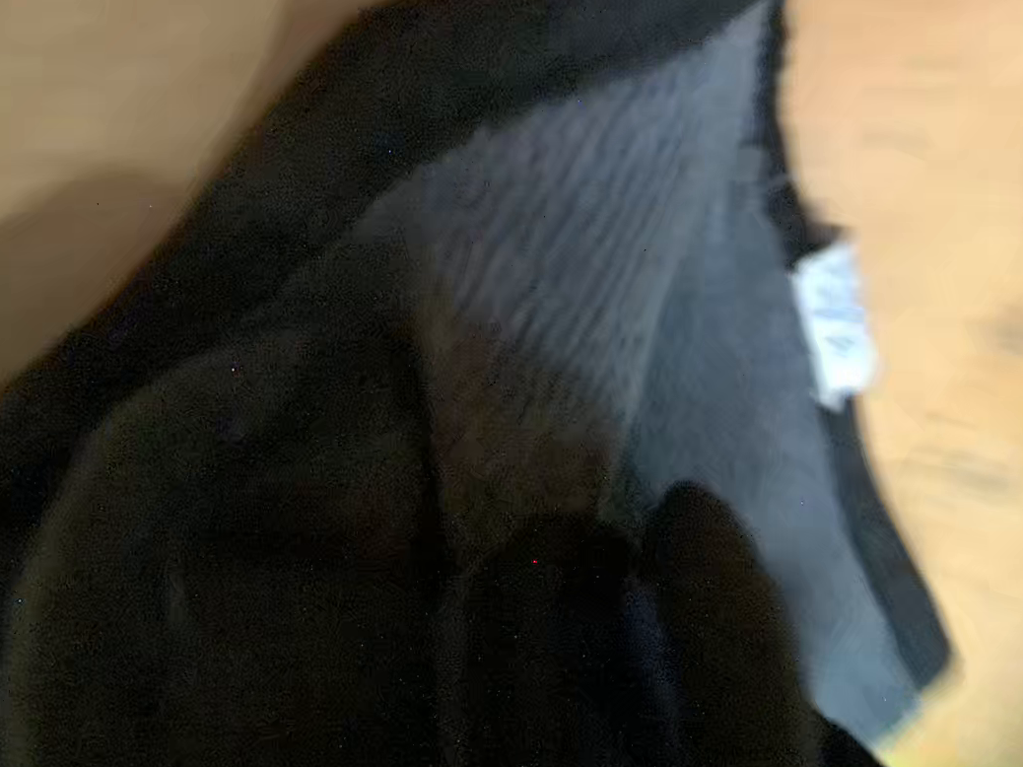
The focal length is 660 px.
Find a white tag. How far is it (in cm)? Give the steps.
Location: (833, 315)
Edge pixels: (819, 251), (851, 395)
Span in the image = sqrt((851 - 819)**2 + (395 - 251)**2) = 148 px
Physical span ~ 2.4 cm
Distance from the camera = focal length * physical span / span in the image = 660 * 2.4 / 148 = 10.7 cm
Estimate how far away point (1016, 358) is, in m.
0.119
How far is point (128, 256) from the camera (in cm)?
7.5
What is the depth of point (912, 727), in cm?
13.4
